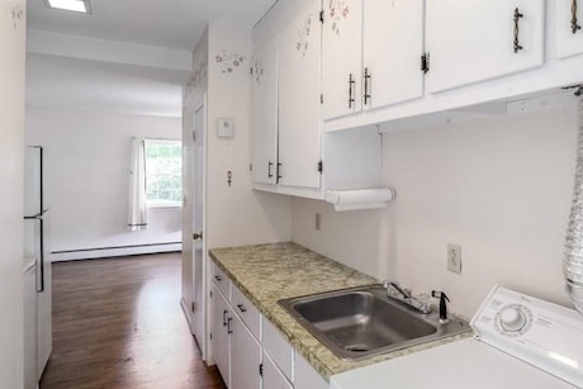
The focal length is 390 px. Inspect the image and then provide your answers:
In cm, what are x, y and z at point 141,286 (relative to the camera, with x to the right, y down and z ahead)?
(-181, 113, 514)

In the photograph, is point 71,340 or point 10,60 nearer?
point 10,60

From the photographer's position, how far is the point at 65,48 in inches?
126

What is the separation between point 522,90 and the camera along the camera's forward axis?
0.84 m

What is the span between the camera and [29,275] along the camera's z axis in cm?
263

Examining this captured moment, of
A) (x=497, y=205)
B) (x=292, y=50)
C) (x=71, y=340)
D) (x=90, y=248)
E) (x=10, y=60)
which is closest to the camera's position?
(x=497, y=205)

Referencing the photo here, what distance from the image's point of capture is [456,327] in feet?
4.34

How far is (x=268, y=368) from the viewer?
5.58 ft

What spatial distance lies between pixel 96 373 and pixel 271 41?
2.57 meters

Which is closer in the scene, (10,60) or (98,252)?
(10,60)

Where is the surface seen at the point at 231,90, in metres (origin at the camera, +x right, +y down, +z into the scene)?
(-0.42, -0.75, 2.89)

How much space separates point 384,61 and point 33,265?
255 cm

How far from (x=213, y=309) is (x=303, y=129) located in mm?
1534

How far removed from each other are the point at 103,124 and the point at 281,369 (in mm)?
6141

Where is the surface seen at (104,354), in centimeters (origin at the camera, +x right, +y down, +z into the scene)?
(-142, 123, 329)

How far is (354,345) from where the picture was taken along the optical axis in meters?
1.66

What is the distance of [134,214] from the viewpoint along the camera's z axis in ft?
22.0

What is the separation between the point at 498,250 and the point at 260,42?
6.93 ft

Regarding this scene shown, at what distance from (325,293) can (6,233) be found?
4.33ft

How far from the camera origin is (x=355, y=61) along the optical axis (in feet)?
5.00

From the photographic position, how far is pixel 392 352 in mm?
1170

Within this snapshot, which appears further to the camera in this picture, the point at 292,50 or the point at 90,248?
the point at 90,248

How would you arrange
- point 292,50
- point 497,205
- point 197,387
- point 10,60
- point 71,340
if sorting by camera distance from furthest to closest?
point 71,340 → point 197,387 → point 292,50 → point 10,60 → point 497,205
